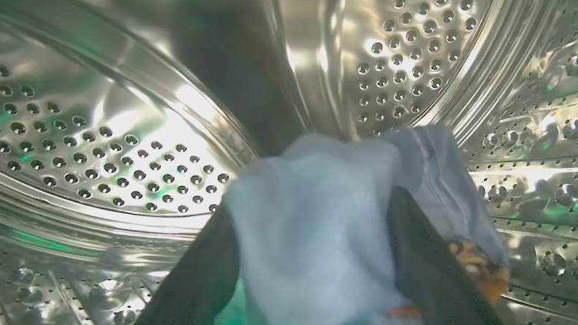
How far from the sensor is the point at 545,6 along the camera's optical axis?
0.209m

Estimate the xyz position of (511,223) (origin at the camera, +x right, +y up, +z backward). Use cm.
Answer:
(14.9, -4.2, -23.0)

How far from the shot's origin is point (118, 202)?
0.996 ft

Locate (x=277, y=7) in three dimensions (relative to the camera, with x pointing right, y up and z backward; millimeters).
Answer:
(-8, 102, -229)

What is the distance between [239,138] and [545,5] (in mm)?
232

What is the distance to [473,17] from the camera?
238 mm

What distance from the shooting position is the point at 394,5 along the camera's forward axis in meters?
0.239

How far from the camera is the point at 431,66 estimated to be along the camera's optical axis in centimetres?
25.8

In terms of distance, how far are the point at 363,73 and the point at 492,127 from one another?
0.106 metres

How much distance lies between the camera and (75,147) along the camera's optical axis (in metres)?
0.275

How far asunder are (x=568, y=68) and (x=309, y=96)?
6.82 inches

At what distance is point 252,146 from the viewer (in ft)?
0.913

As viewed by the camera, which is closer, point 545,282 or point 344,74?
point 545,282

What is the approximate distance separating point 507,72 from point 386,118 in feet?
0.308

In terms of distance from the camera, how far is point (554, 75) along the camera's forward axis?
21.2cm

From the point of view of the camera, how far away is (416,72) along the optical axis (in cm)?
26.0

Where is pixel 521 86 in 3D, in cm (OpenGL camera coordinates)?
(16.5, 5.3, -23.4)

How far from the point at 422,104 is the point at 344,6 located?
0.097 meters

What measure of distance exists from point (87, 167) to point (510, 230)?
308mm
